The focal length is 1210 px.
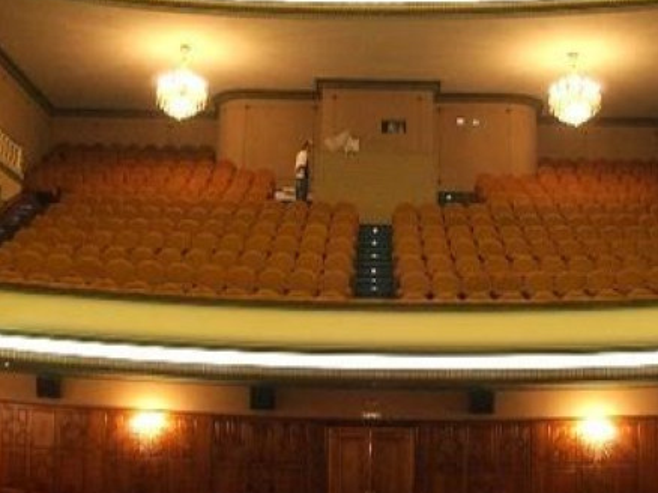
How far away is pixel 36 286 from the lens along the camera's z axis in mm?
12304

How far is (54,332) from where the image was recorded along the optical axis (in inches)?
480

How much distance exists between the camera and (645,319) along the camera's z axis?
12.1 meters

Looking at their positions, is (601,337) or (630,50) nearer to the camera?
(601,337)

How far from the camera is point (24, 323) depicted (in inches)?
481

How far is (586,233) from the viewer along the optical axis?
617 inches

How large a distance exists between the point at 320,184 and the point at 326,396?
196 inches

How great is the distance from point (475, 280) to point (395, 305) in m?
1.58

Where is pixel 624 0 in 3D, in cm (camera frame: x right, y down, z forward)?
(370, -308, 1490)

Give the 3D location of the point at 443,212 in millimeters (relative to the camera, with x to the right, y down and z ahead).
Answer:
(1596, -469, 16745)

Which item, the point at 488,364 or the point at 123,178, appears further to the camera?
the point at 123,178

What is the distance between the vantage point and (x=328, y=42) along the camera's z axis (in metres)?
16.9

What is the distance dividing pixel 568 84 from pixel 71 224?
6.87 m

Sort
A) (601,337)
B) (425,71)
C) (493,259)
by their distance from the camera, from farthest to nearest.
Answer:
1. (425,71)
2. (493,259)
3. (601,337)

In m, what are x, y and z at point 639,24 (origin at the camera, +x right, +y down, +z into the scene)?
(4.10, -2.93, 15.70)

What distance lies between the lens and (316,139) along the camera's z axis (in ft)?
63.1

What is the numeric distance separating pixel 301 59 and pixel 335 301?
6.37 meters

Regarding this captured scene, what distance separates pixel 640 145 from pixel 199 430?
993 centimetres

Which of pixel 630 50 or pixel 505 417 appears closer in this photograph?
pixel 505 417

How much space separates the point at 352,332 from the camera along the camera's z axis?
40.1 ft

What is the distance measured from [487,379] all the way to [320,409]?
2371 mm

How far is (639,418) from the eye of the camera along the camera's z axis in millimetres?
13820

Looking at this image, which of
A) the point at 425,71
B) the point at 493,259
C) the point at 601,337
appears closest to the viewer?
the point at 601,337
